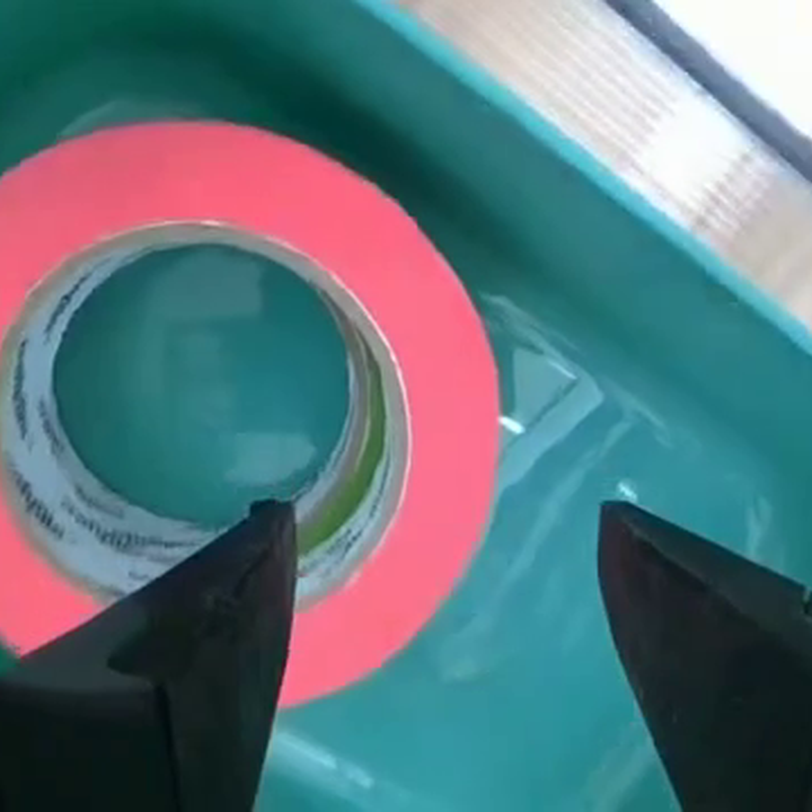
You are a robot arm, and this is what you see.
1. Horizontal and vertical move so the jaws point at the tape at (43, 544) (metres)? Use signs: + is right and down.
(-0.075, 0.015)
